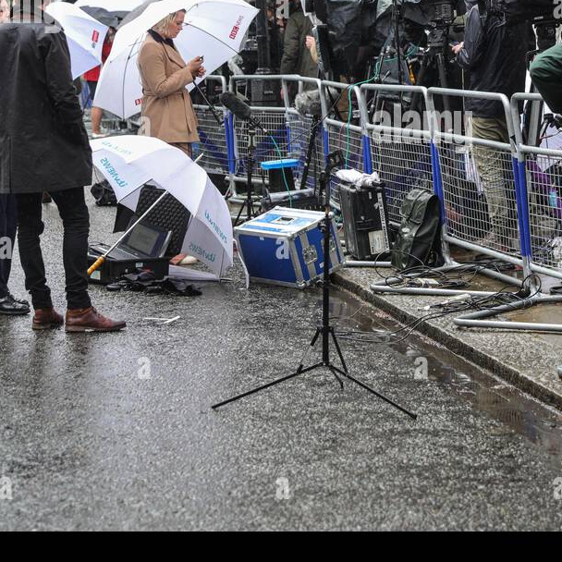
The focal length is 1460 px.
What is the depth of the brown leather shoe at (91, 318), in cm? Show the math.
Edges: (63, 321), (125, 322)
True size parallel to the image plane ≈ 38.5 cm
Size in pixels = √((125 − 63)² + (322 − 321)²) = 62 px
Depth = focal length × true size ÷ size in pixels = 1460 × 38.5 ÷ 62 = 906.6 cm
